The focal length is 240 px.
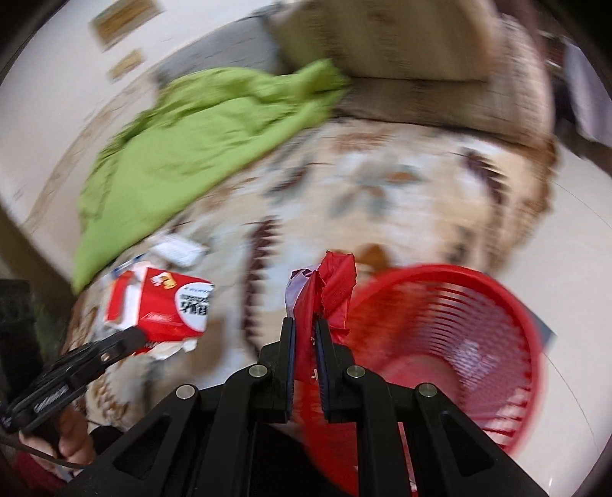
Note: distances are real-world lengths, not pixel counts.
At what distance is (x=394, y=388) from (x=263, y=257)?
0.268 metres

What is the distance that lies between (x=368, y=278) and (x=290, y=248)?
0.372 feet

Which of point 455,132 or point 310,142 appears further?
point 310,142

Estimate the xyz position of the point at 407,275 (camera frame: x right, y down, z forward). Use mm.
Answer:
(99, 10, 205)

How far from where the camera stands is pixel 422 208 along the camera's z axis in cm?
26.4

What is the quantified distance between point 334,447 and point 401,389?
0.126 metres

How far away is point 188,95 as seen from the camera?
24.91 inches

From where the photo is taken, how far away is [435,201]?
0.857 ft

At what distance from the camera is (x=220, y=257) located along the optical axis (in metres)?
0.373

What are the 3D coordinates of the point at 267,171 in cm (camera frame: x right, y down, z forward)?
(-8.5, -22.5, 53.6)

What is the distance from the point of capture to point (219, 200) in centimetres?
54.9

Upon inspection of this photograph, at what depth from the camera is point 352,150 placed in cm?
42.9

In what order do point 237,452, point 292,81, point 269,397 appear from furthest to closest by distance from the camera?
point 292,81 > point 269,397 > point 237,452

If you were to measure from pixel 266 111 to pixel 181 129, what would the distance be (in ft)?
1.047

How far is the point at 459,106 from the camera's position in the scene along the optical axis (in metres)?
0.288

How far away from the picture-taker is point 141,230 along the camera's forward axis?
0.631 meters

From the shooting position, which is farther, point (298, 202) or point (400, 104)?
point (400, 104)

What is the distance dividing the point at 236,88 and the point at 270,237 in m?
0.677

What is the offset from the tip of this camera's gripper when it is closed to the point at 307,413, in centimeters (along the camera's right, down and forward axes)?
(0.3, 8.4, 3.4)

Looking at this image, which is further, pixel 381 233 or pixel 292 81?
pixel 292 81

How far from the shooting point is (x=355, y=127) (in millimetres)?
509

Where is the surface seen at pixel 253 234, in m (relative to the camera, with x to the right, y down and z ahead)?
(-0.078, -0.048, 0.371)

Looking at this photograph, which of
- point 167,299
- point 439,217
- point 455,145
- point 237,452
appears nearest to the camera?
point 237,452

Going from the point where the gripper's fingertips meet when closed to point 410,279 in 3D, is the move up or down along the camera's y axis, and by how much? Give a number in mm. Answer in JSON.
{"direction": "up", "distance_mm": 22}

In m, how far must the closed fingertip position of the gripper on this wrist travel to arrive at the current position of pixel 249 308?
0.159

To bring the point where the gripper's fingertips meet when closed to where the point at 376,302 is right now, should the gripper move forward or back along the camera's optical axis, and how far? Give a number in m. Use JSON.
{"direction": "forward", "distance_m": 0.089}

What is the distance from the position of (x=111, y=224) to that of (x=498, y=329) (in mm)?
986
